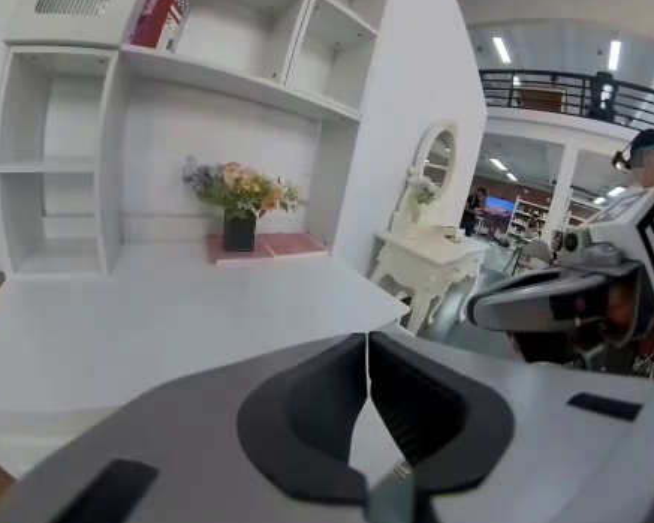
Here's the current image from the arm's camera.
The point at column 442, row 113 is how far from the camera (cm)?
127.7 cm
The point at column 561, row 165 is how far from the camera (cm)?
220.7 cm
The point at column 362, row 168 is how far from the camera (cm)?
109.1 cm
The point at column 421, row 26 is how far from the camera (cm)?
83.9 cm
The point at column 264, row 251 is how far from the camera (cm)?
77.4 cm
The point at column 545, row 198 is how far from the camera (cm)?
369.4 cm
